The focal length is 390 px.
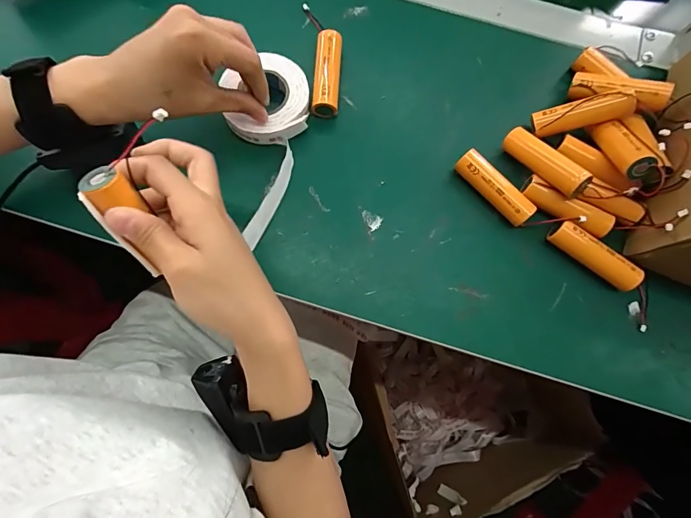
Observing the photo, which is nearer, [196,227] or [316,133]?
[196,227]

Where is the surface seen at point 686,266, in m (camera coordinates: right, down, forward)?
(0.258, 0.006, 0.292)

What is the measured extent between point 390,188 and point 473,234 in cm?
7.9

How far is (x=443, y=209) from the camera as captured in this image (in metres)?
0.325

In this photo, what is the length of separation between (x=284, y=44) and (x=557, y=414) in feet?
2.941

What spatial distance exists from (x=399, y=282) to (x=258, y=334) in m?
0.133

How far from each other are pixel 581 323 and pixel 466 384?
58.8 centimetres

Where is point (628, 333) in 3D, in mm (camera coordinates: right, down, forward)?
(225, 60, 308)

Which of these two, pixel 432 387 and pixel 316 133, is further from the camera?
pixel 432 387

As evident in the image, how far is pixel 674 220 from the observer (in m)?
0.271

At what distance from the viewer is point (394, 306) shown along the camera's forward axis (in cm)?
30.7

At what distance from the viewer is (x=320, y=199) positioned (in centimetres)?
32.4

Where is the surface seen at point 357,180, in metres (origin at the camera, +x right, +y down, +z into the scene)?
(0.010, -0.067, 0.329)

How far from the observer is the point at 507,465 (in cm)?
72.5

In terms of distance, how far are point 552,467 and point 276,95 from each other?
2.371 ft

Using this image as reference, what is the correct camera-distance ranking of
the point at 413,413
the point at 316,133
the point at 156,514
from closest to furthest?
the point at 156,514 → the point at 316,133 → the point at 413,413

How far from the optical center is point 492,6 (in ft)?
1.200

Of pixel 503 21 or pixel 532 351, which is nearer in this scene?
pixel 532 351

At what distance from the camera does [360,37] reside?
0.358 metres

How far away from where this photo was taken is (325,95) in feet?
1.047

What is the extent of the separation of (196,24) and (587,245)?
0.315 meters

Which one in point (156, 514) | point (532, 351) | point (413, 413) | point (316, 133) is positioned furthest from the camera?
point (413, 413)

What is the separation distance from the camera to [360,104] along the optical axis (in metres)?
0.345
